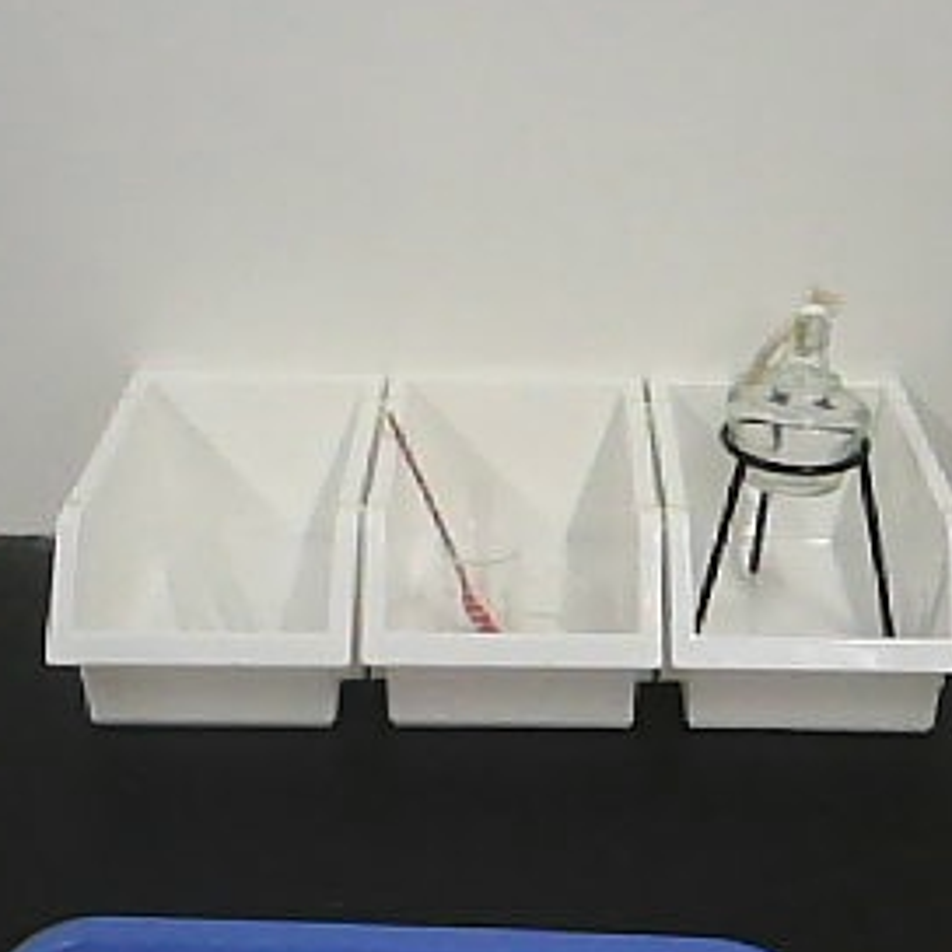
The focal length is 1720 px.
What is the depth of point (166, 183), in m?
1.00
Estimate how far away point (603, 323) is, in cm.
104.1
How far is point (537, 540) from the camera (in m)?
1.08
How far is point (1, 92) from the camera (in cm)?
98.9
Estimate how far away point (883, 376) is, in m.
1.04
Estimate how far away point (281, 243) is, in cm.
102.3
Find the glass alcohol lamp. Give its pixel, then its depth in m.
(803, 439), 0.941 m
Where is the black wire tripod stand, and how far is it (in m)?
(740, 460), 1.047 m
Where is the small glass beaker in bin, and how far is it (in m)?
(484, 565), 1.044 m
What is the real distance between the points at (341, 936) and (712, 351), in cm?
46.2
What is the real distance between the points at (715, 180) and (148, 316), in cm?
34.9
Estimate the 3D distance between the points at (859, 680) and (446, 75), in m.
0.41
